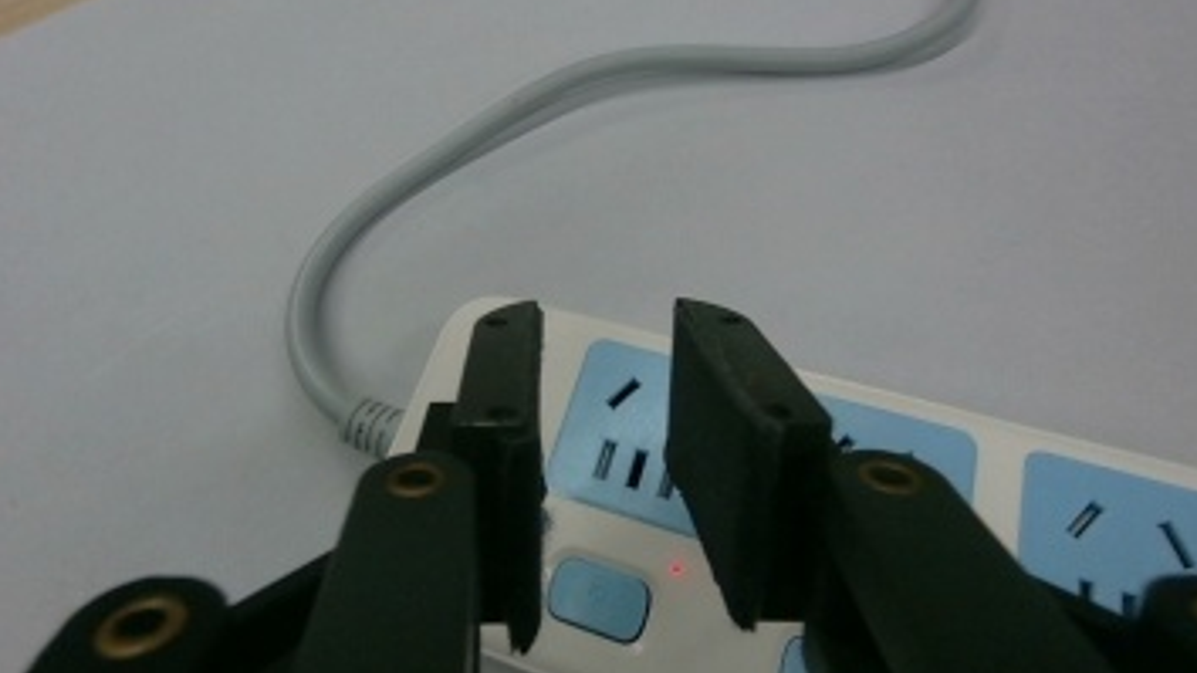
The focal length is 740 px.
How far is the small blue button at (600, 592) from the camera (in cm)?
12.7
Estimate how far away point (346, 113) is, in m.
0.237
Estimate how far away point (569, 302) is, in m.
0.195
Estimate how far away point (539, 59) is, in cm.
23.6
